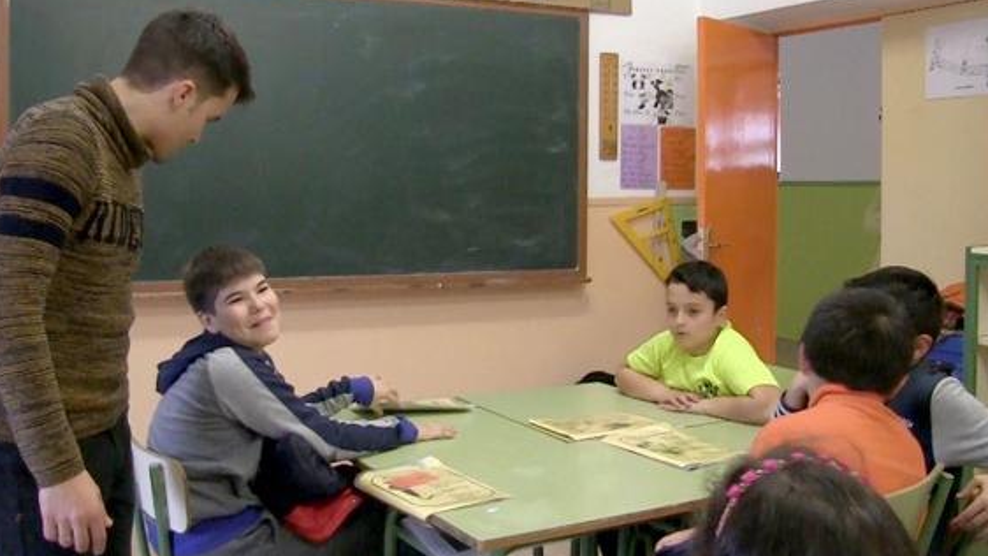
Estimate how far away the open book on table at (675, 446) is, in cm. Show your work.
Edge pixels: (602, 439), (732, 454)
Actual size ≈ 30.4 cm
Size in pixels = sqrt((732 - 602)^2 + (454 - 439)^2) = 131 px
Focal length ≈ 1000 px
Depth = focal length * actual size / size in pixels = 1000 * 30.4 / 131 = 232.1 cm
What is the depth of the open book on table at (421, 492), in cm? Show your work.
Edge pixels: (356, 480), (505, 496)
Actual size ≈ 29.8 cm
Size in pixels = sqrt((505 - 356)^2 + (496 - 480)^2) = 150 px
Depth = focal length * actual size / size in pixels = 1000 * 29.8 / 150 = 198.7 cm
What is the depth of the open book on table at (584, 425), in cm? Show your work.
Edge pixels: (538, 429), (654, 421)
Actual size ≈ 29.8 cm
Size in pixels = sqrt((654 - 538)^2 + (429 - 421)^2) = 116 px
Depth = focal length * actual size / size in pixels = 1000 * 29.8 / 116 = 256.9 cm
